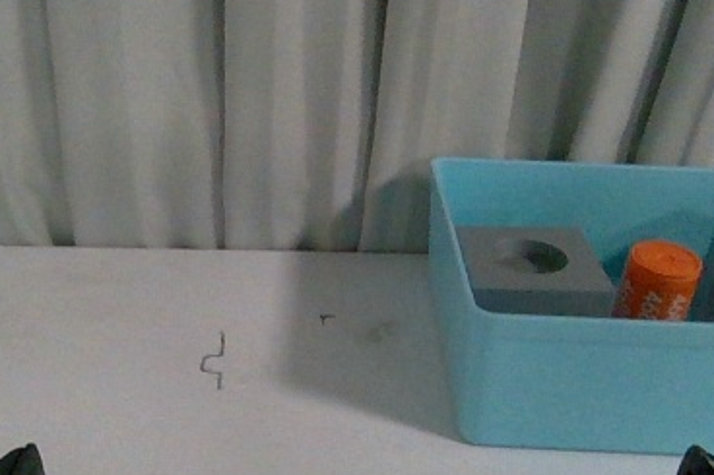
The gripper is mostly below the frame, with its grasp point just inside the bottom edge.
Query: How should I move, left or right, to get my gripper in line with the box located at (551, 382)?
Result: right
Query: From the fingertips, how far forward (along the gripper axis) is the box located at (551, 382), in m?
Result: approximately 0.28 metres
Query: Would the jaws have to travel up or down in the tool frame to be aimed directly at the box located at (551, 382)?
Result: down
